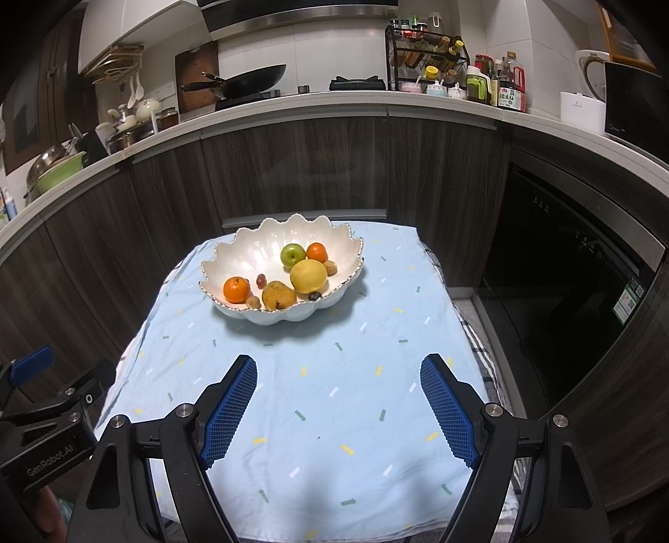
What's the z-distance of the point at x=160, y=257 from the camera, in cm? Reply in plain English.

The depth is 95.8 cm.

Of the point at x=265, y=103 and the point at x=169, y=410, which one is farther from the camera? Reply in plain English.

The point at x=265, y=103, I'd say.

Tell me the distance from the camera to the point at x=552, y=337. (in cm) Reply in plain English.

It's roughly 50.2 cm from the lens.

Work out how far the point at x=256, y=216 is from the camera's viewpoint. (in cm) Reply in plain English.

It's 84.2 cm away.

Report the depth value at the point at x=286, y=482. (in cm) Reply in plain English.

20.9 cm.

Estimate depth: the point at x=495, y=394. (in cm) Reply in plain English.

Roughly 26.5 cm from the viewpoint.

